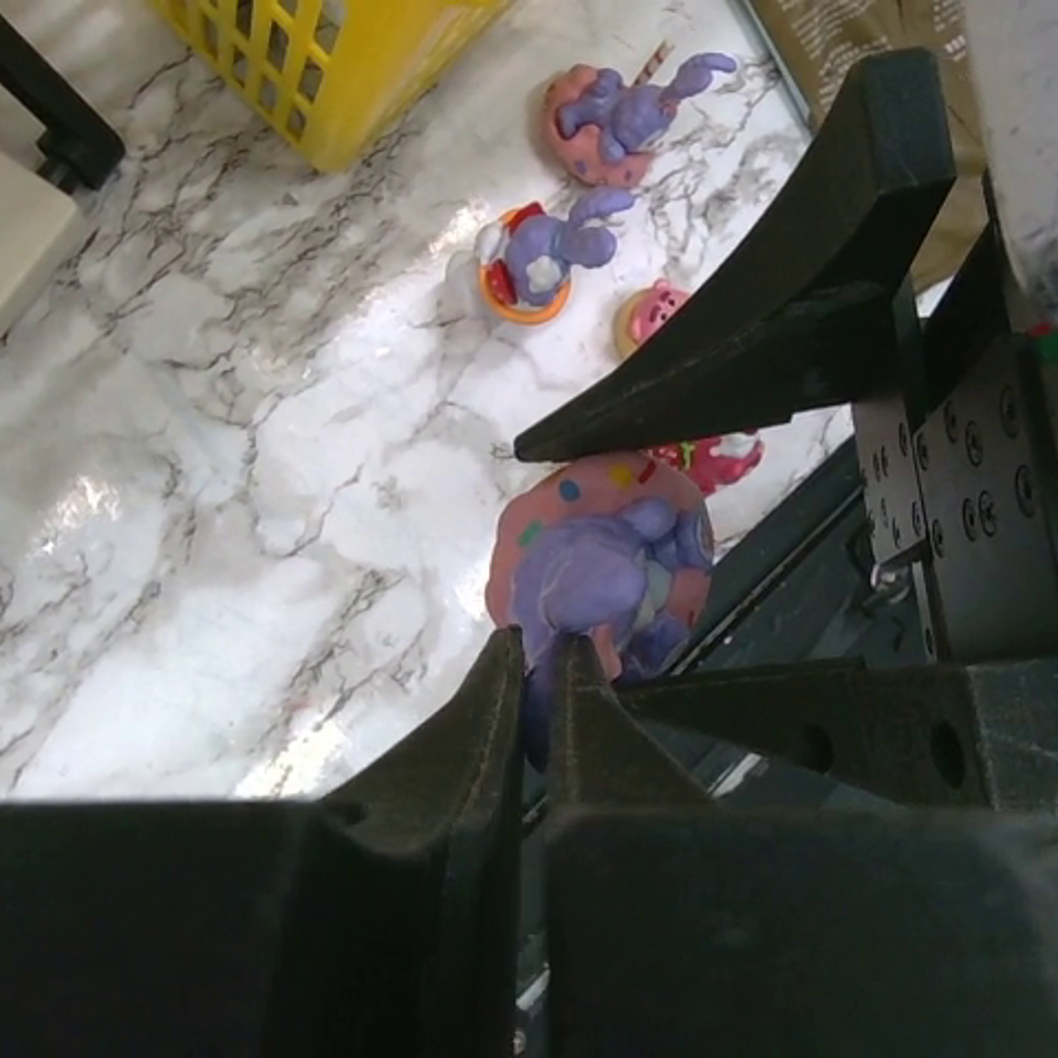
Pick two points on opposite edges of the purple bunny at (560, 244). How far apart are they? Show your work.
Real size ≈ 6.2 cm
Edge pixels: (511, 279), (632, 194)
Size in the image = √((632 − 511)² + (279 − 194)²) = 148 px
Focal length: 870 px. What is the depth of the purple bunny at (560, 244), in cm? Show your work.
Depth = focal length × real size ÷ size in the image = 870 × 6.2 ÷ 148 = 36.4 cm
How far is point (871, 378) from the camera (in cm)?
17.4
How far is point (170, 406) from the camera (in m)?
0.37
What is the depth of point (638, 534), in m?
0.19
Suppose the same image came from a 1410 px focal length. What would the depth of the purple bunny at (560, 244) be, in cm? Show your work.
Depth = focal length × real size ÷ size in the image = 1410 × 6.2 ÷ 148 = 59.1 cm
